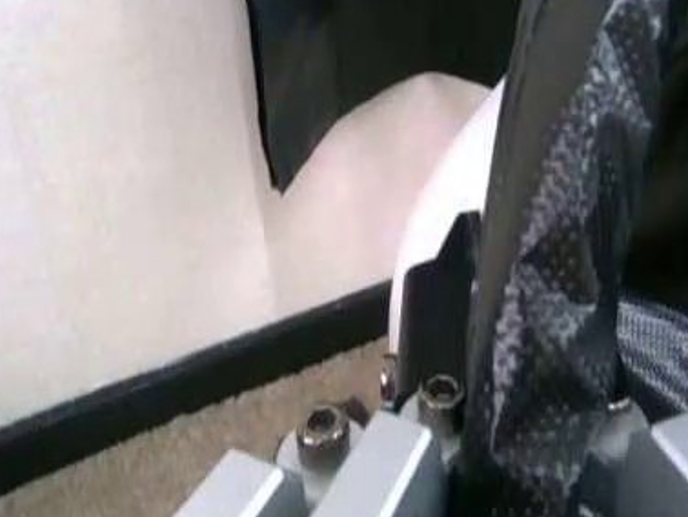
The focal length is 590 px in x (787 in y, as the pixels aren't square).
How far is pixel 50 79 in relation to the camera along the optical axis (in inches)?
14.94

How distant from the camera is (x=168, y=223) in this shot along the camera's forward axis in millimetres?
463

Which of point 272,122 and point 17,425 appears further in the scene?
point 17,425

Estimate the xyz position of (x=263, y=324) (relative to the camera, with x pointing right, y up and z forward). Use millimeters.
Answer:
(-70, -45, 551)

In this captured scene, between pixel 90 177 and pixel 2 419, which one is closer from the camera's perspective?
pixel 90 177

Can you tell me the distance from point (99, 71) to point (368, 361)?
1.030ft

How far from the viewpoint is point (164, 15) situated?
384 millimetres

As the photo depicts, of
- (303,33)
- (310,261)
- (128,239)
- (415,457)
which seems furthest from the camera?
(310,261)

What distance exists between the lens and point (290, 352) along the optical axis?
1.867 ft

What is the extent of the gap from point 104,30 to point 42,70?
0.129ft

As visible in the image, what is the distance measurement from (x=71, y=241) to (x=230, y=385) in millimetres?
174

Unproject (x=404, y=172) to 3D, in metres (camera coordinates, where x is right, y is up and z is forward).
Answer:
(0.057, 0.058, 0.527)

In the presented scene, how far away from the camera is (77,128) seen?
0.40m

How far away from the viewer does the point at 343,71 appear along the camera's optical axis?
1.344 feet

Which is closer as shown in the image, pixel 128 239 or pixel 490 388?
pixel 490 388

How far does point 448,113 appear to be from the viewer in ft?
1.68

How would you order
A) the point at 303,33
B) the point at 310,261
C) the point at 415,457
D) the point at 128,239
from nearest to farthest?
the point at 415,457, the point at 303,33, the point at 128,239, the point at 310,261

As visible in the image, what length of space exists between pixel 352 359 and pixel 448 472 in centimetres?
50.3

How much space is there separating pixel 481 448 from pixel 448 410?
0.01m

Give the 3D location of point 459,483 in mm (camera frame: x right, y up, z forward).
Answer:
(18, -26, 90)

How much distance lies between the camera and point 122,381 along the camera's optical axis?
52.1 centimetres

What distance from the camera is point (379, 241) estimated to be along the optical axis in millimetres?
557

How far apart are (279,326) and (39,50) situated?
0.26 meters
